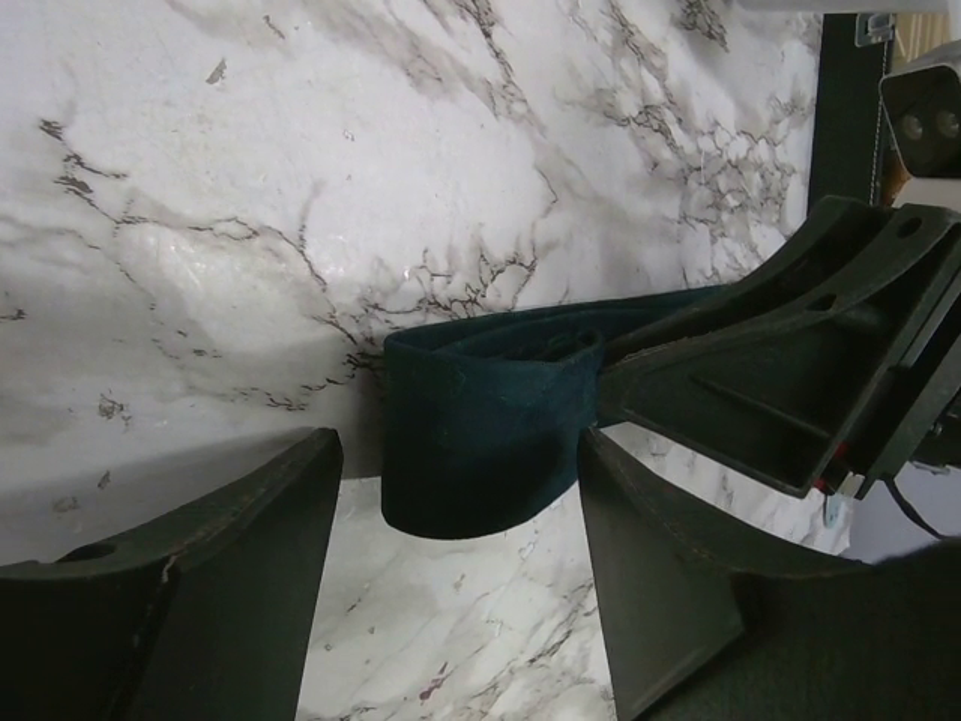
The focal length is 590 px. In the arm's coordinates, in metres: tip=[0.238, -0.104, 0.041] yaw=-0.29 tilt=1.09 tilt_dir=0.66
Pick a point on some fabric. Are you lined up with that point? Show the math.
Fabric: pixel (491, 394)
Where the gripper would land if lowered straight down: (458, 442)
Gap right in the image ≈ 0.002 m
Gap up in the image ≈ 0.013 m
Image right, in the arm's axes = (cos(yaw), sin(yaw)) = (cos(-0.29), sin(-0.29)) = (0.958, -0.286)
Image up, in the arm's axes = (-sin(yaw), cos(yaw)) = (0.286, 0.958)
Move = gap right × image right + gap up × image up = 0.002 × (0.958, -0.286) + 0.013 × (0.286, 0.958) = (0.006, 0.012) m
Goal = tip + move = (0.238, -0.104) + (0.006, 0.012) = (0.244, -0.092) m
Length of the move = √(0.006² + 0.012²) = 0.013 m
Lined up (within 0.02 m)? 0.013 < 0.02, so yes
